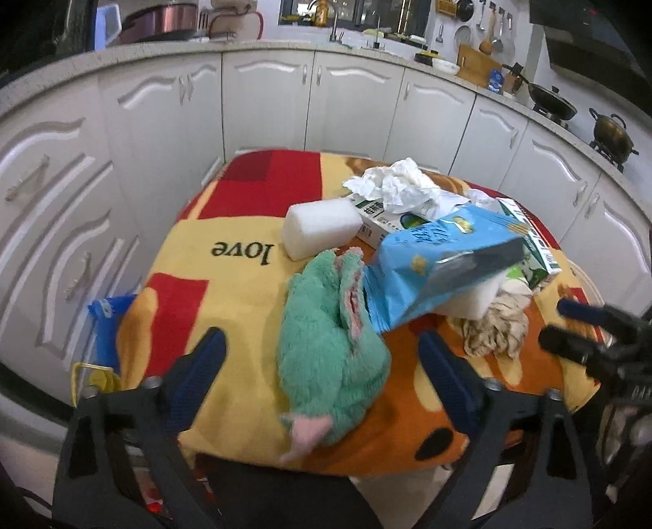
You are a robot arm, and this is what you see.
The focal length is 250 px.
At what distance from the camera does the spot at pixel 235,328 appear? Use a full sentence. -> The estimated depth of the spot at pixel 235,328 from the camera is 160 millimetres.
Please determine how far apart the spot at pixel 235,328 and the spot at pixel 332,220 are. Use a full sentence. -> The spot at pixel 235,328 and the spot at pixel 332,220 are 108 millimetres apart.
Need to know if the spot at pixel 402,101 is further from the camera than the spot at pixel 332,220. -> yes
Verify: the spot at pixel 245,121 has smaller depth from the camera than the spot at pixel 356,239. -> no
